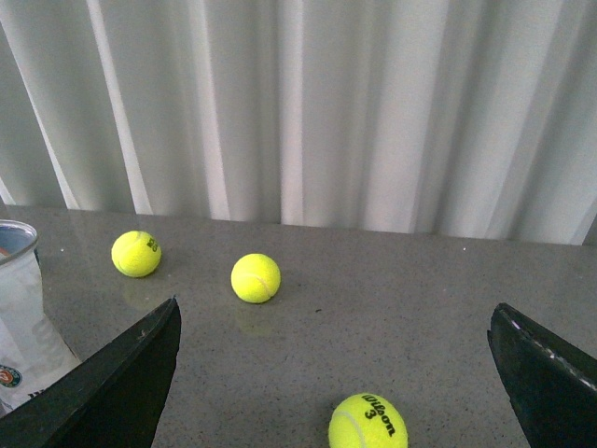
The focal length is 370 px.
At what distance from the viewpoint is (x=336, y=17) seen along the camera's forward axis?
1.759 ft

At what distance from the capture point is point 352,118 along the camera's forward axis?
2.086ft

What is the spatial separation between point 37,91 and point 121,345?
0.705m

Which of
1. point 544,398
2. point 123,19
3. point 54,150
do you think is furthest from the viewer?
point 54,150

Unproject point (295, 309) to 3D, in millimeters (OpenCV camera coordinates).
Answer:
(-5, 112, 514)

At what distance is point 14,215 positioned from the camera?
28.39 inches

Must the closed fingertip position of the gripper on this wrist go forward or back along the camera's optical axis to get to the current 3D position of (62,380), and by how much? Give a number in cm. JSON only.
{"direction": "back", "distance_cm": 3.1}

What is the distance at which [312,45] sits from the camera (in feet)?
1.784

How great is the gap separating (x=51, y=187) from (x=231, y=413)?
619mm

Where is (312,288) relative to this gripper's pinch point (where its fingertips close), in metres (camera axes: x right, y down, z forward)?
(0.011, 0.067, 0.453)

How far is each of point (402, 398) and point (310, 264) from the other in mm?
261

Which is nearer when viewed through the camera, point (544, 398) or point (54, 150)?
point (544, 398)

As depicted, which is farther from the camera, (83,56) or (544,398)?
(83,56)

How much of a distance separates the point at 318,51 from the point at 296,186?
8.93 inches

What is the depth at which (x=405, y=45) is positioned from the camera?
543mm

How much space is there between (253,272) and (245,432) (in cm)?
19.4

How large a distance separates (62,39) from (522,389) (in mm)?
746

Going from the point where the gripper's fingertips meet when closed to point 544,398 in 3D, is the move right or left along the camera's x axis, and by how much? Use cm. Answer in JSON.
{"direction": "right", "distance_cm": 4.5}

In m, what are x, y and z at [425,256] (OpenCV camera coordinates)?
(0.218, 0.048, 0.639)

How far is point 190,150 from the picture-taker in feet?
2.279

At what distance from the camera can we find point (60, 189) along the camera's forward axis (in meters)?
0.726

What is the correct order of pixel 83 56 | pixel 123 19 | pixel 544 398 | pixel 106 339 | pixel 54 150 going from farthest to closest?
pixel 54 150 → pixel 83 56 → pixel 123 19 → pixel 106 339 → pixel 544 398

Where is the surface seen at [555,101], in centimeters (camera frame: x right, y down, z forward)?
(41.1, -20.4, 59.0)

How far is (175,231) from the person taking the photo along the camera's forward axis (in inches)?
27.08

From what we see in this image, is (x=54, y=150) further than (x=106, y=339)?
Yes

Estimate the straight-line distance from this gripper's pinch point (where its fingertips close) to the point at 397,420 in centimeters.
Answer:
26.5

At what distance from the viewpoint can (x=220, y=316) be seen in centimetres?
49.6
